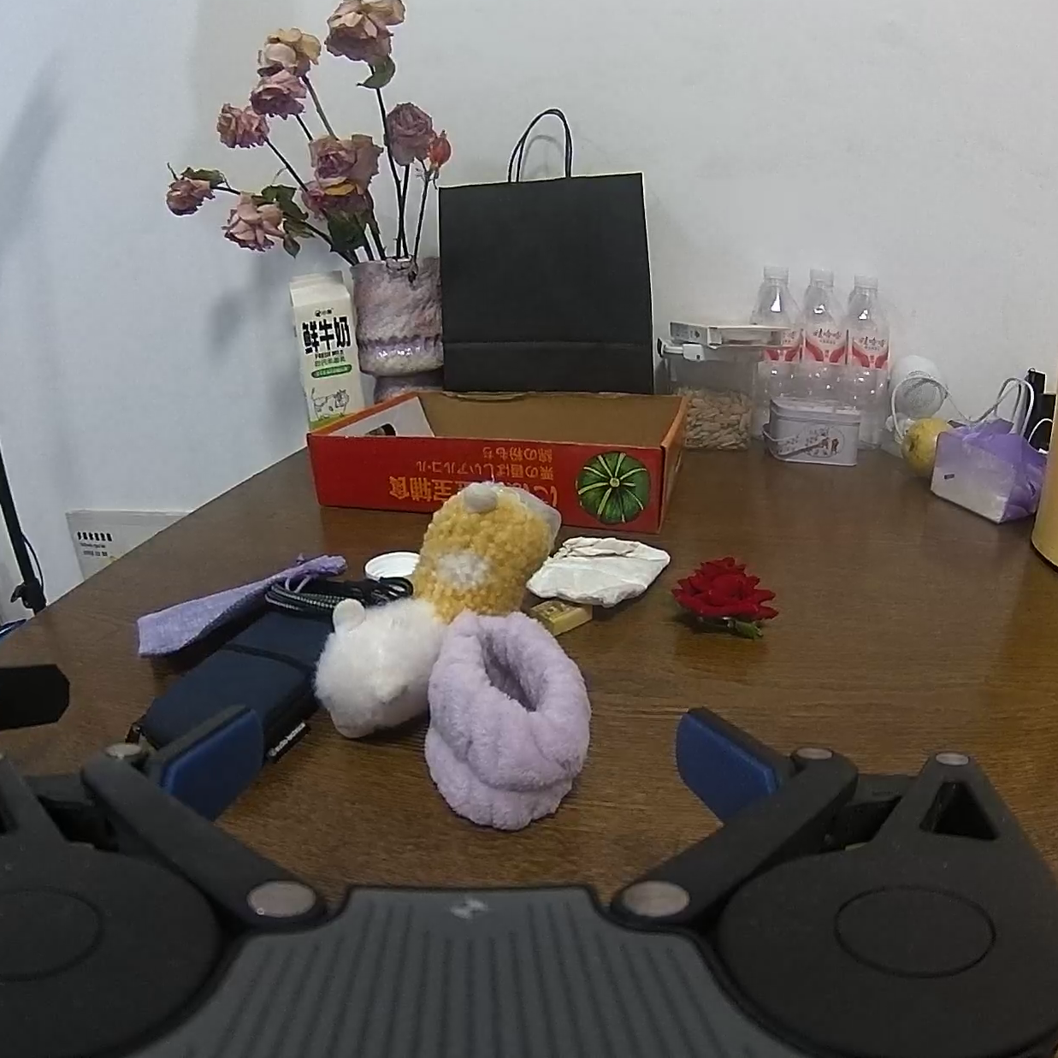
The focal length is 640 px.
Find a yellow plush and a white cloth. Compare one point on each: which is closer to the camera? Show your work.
Yellow plush: at (486, 542), depth ~ 28.2 cm
White cloth: at (590, 569), depth ~ 39.5 cm
Compare the depths: 28.2 < 39.5
Closer to the camera: yellow plush
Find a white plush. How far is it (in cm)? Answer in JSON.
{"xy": [376, 658], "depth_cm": 25.9}
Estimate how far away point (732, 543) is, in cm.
45.9
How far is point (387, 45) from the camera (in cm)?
46.2
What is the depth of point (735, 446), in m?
0.684
